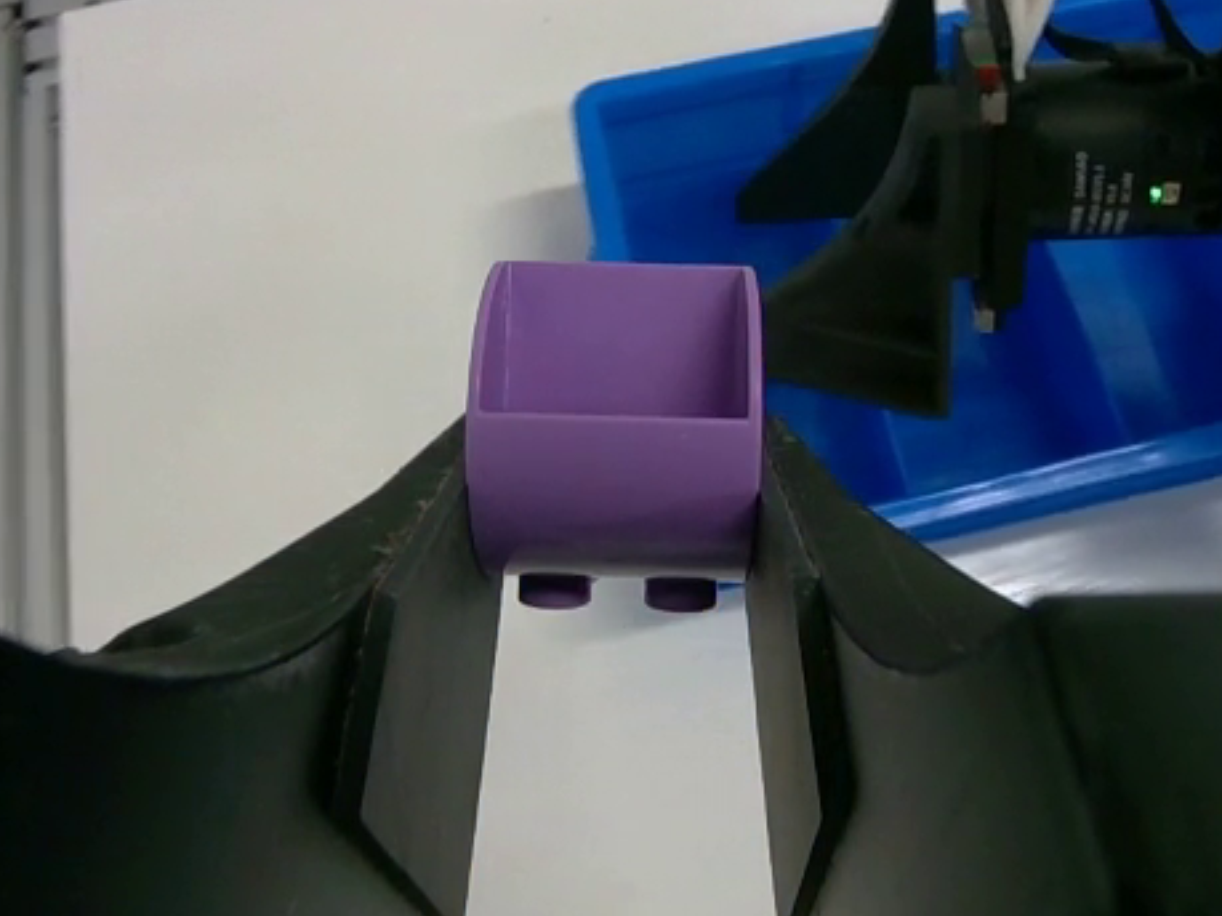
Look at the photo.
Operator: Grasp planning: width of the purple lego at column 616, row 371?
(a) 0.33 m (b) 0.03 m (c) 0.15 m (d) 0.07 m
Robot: b
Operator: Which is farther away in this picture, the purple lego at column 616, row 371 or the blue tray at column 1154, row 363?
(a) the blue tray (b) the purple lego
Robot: a
